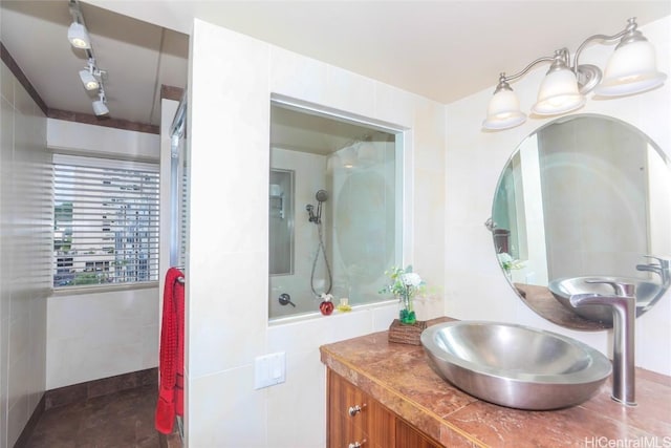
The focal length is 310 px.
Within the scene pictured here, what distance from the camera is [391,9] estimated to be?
1002mm

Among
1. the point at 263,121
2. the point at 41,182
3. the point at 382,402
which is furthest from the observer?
the point at 41,182

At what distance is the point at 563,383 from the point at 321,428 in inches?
37.8

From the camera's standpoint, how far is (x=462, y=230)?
1676 millimetres

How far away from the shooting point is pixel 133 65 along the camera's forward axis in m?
1.73

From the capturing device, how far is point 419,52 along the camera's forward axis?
4.11 feet

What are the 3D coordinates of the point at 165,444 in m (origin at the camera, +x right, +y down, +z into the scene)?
(-0.95, 1.22, 1.71)

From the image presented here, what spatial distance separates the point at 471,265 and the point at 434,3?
3.94 ft

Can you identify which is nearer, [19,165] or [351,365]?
[351,365]

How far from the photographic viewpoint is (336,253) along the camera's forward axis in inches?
80.2

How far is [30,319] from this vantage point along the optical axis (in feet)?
6.71

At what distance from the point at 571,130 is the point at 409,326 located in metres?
1.07

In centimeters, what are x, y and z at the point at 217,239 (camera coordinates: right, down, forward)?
(-41, 5, 107)

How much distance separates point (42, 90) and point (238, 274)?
2.15 meters

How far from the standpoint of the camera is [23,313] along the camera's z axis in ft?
6.27

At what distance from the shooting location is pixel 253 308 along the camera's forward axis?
1.14 m

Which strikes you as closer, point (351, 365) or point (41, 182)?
point (351, 365)

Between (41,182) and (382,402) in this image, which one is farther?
(41,182)

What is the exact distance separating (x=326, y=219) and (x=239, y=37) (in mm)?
1210

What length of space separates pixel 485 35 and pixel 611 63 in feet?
1.33

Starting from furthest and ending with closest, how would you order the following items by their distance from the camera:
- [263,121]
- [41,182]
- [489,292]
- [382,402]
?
[41,182] > [489,292] > [263,121] > [382,402]

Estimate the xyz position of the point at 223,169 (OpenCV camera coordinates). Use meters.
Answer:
(-0.39, -0.19, 1.09)

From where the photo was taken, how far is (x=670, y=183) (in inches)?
40.7
